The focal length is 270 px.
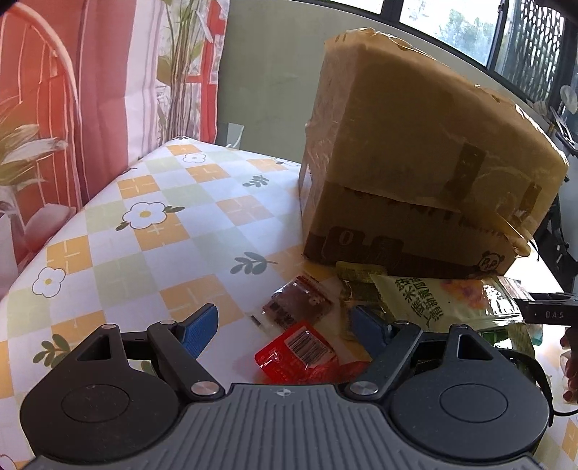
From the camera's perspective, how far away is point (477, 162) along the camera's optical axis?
188 millimetres

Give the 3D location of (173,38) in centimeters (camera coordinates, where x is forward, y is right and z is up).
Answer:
(36.8, -21.2, 39.5)

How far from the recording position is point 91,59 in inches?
8.49

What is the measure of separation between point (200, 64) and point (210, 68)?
0.062m

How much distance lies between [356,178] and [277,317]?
0.133m

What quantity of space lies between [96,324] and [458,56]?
72.08 inches

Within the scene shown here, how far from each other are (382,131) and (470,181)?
0.333 feet

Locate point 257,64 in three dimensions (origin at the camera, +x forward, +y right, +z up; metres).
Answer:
(1.107, -0.136, 0.891)

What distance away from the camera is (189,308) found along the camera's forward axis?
8.32 inches

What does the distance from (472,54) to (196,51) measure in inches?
63.82

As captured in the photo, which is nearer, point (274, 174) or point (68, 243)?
point (68, 243)

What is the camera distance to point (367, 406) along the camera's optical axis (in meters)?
0.053

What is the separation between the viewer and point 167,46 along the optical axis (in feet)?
1.195

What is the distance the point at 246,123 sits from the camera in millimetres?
1299

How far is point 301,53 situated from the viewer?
3.519 feet

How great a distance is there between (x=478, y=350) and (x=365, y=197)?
17.2 cm

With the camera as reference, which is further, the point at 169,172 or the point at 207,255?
the point at 169,172

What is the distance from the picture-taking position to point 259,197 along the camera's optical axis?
0.361 m

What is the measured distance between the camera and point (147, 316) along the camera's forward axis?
0.639 ft

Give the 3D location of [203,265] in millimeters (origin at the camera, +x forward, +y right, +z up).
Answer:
(250, -78, -19)

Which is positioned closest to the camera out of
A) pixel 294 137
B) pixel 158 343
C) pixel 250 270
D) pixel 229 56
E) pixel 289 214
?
pixel 158 343

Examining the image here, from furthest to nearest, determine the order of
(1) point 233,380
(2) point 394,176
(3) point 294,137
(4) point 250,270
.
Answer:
(3) point 294,137
(4) point 250,270
(2) point 394,176
(1) point 233,380

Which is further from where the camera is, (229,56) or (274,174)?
(229,56)
